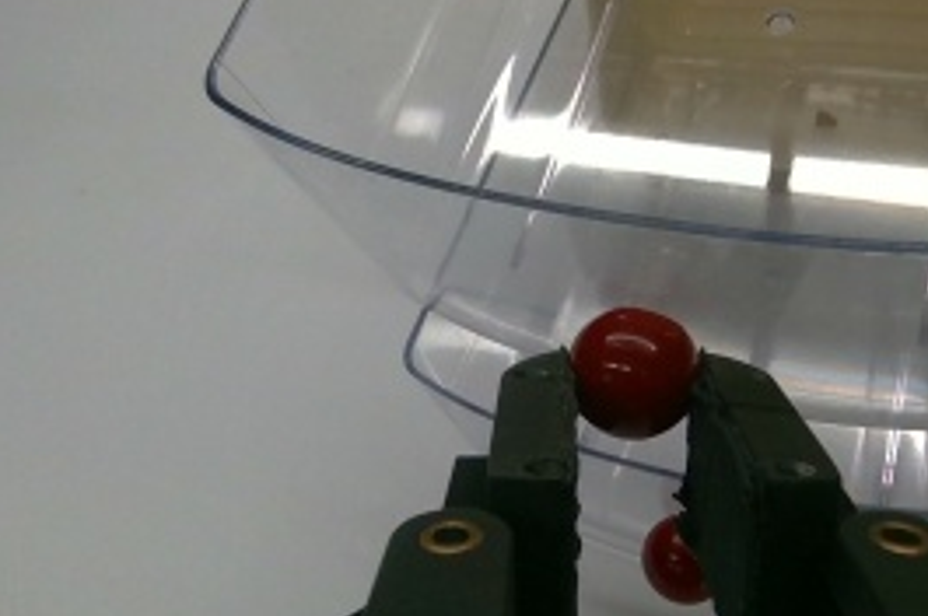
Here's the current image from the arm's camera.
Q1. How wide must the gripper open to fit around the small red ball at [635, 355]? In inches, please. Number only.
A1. 0.7

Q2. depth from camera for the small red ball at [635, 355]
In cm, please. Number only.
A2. 10.7

